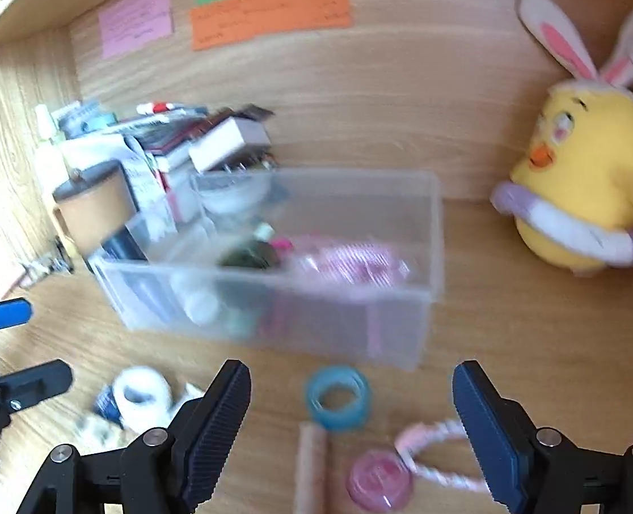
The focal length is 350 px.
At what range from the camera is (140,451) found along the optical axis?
6.4cm

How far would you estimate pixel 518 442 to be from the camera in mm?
61

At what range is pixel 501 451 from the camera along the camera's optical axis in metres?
0.06

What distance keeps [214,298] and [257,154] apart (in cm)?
24.8

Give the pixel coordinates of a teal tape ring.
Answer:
(338, 395)

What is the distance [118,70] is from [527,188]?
564mm

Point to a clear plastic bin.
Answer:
(416, 298)

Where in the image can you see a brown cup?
(92, 212)

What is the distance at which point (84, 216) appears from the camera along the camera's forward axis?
0.32 meters

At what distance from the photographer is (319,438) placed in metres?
0.17

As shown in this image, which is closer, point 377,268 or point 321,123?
point 377,268

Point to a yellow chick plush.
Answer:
(589,186)

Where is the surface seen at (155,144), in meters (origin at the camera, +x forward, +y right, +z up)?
(0.357, -0.186, 0.129)

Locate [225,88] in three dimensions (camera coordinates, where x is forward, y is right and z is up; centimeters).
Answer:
(40.8, -12.1, 21.9)

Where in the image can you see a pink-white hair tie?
(438,455)

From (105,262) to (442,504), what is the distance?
27.6cm

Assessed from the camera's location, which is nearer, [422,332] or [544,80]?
[422,332]

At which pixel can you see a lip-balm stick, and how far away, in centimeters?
(309, 492), 14.8 centimeters

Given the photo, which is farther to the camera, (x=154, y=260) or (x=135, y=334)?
(x=154, y=260)

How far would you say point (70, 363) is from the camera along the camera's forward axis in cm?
25.5

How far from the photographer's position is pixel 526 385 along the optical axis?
0.622 feet

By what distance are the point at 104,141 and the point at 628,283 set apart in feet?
1.89

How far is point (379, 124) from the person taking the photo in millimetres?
383
